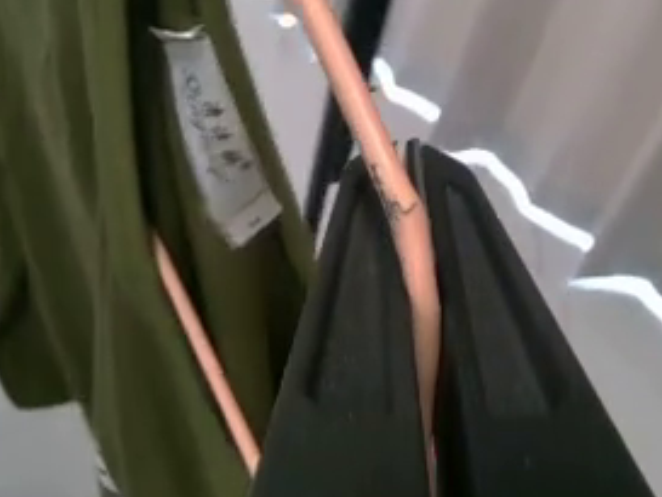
Operator: Find the distance between point (534,59) and the camera.
1. 1.47 m
2. 0.81 m
Robot: 1
Operator: Find the distance between point (590,316) and the camera.
1. 1.46 m
2. 0.68 m
3. 3.10 m
4. 6.62 m
Robot: 1
Operator: Find the distance between point (374,6) and the camera.
1. 0.73 m
2. 1.28 m
Robot: 1
